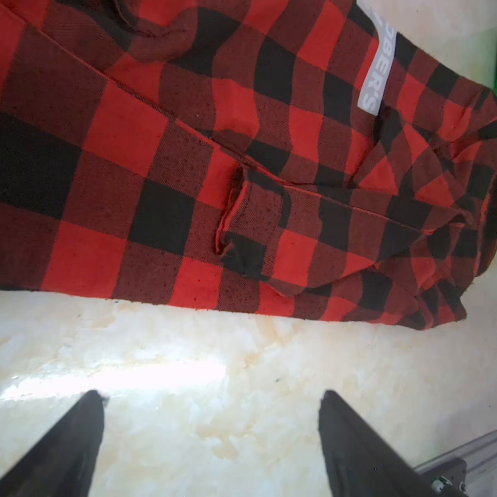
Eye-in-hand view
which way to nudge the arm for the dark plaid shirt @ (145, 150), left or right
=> Left.
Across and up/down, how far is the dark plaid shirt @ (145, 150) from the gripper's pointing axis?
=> Left by 3.6 centimetres, up by 6.1 centimetres.
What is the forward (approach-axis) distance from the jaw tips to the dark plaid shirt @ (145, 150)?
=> 11.5 centimetres.
